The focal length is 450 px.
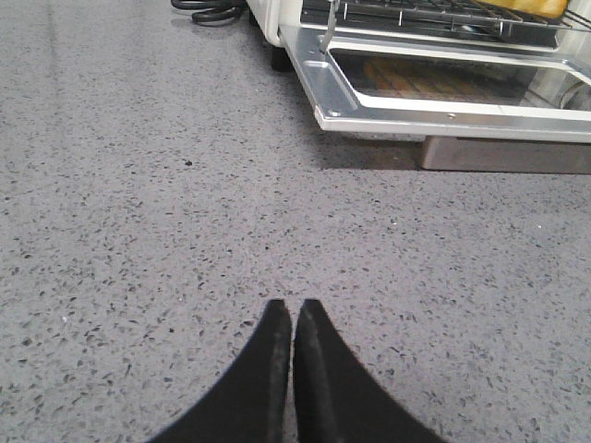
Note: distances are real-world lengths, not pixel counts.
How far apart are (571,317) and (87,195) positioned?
22.6 cm

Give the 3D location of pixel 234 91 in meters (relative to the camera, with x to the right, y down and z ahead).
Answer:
(-0.048, -0.086, 0.350)

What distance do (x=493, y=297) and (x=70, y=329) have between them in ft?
0.556

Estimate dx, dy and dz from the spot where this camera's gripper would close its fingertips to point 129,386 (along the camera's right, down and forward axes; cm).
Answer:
(-5.2, 2.5, 2.9)

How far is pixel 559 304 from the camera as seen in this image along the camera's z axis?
20.3 cm

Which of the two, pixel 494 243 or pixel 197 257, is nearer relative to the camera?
pixel 197 257

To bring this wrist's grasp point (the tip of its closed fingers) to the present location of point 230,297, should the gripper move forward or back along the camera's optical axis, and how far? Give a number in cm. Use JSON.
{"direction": "forward", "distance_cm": 6.4}

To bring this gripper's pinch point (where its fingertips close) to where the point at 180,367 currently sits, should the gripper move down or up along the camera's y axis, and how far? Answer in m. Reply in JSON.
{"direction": "down", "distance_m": 0.022}

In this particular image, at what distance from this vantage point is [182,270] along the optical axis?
0.188 meters

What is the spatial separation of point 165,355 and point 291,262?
0.067m

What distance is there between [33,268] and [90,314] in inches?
1.36

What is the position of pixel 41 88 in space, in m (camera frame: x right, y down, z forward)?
(-0.172, -0.077, 0.309)

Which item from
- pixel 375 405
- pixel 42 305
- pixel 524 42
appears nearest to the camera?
pixel 375 405

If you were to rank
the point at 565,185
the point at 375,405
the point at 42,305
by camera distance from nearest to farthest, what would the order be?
1. the point at 375,405
2. the point at 42,305
3. the point at 565,185

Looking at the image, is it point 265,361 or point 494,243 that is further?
point 494,243

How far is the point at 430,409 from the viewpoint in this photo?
153mm

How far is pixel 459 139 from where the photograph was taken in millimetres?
274

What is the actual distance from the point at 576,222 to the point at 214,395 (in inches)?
10.10

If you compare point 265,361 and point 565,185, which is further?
point 565,185

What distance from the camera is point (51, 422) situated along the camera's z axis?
0.133 m

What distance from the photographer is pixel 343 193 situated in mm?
253

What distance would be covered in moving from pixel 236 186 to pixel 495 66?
28.1 centimetres

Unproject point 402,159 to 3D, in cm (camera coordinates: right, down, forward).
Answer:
(6.9, -2.9, 29.6)

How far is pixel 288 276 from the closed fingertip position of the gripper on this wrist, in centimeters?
7.8

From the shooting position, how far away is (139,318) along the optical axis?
16.6cm

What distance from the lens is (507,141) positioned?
281mm

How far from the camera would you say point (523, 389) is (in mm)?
164
